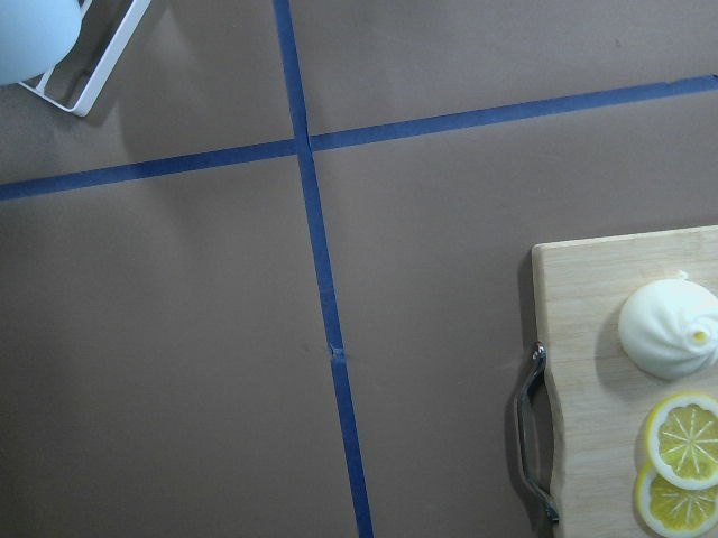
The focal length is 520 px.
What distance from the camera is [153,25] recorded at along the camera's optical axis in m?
0.328

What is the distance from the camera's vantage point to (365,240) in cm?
33.7

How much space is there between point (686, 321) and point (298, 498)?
0.260 metres

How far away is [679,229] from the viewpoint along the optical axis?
0.328 meters

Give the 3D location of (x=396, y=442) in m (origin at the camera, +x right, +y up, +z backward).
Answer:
(0.025, -0.113, -0.344)

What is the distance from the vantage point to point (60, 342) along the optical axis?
339 mm

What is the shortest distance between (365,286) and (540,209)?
0.124 meters

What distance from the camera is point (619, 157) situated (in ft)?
1.101

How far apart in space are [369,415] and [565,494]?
0.133 m

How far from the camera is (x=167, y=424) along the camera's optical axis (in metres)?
0.342

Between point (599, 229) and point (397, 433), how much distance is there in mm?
188

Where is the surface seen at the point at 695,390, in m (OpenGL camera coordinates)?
(0.211, -0.075, -0.326)

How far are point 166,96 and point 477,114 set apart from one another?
0.198 meters

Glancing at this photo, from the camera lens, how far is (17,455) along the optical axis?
0.343 m

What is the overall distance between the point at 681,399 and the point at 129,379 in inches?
13.86

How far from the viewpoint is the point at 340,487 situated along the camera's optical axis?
1.134ft

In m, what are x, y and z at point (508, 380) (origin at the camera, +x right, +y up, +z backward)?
(0.099, -0.072, -0.343)

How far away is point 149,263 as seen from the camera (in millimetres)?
337
